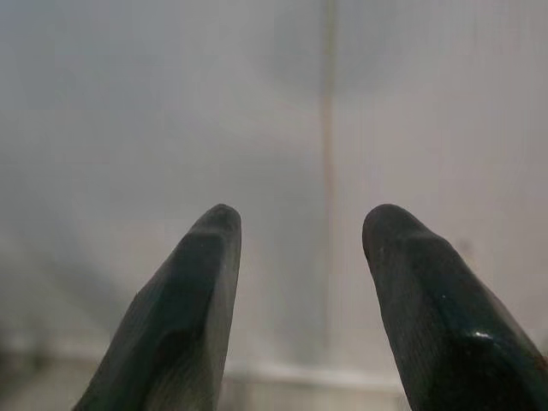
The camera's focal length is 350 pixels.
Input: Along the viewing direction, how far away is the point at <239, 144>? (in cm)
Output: about 29.3 centimeters
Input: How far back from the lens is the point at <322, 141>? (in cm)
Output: about 28.3 centimeters
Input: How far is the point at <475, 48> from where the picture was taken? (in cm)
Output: about 22.1 centimeters
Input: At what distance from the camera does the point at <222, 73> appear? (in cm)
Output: about 24.9 centimeters
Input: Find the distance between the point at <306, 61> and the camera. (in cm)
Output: about 23.7 centimeters
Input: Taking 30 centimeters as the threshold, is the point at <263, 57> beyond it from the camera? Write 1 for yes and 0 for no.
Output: 0
